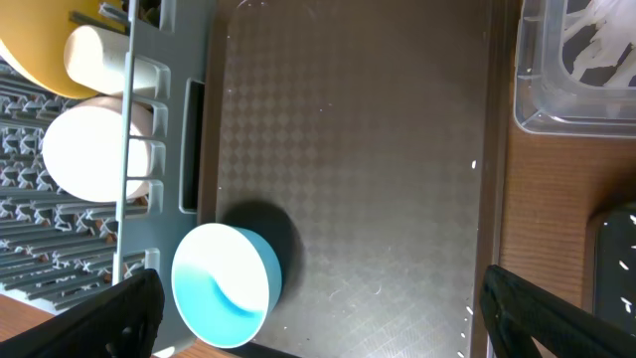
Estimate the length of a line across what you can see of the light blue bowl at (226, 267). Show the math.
Actual size ≈ 11.6 cm
Edge pixels: (172, 285), (281, 285)
Size in the image = 281 − 172 = 109 px
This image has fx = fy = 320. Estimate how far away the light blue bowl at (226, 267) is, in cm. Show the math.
Distance = focal length × actual size ÷ size in the image = 320 × 11.6 ÷ 109 = 34.1 cm
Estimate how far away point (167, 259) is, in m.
0.34
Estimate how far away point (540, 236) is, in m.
0.24
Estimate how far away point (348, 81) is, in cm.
31.1
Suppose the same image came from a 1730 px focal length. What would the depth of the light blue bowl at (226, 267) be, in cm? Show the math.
Distance = focal length × actual size ÷ size in the image = 1730 × 11.6 ÷ 109 = 184.1 cm
